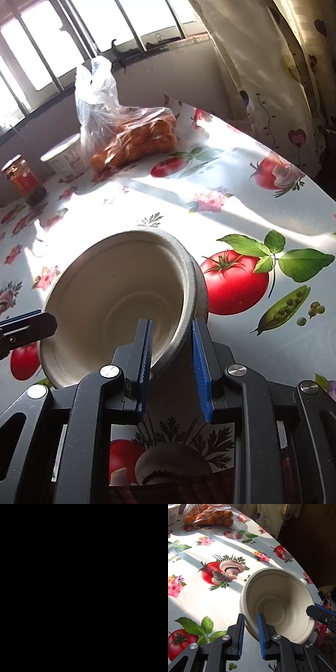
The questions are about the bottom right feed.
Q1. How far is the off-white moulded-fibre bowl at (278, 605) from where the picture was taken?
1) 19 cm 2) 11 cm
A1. 1

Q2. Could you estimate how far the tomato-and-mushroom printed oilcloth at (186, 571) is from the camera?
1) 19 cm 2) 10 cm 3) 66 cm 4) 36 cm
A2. 1

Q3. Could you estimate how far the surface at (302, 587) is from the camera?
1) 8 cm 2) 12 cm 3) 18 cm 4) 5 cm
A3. 3

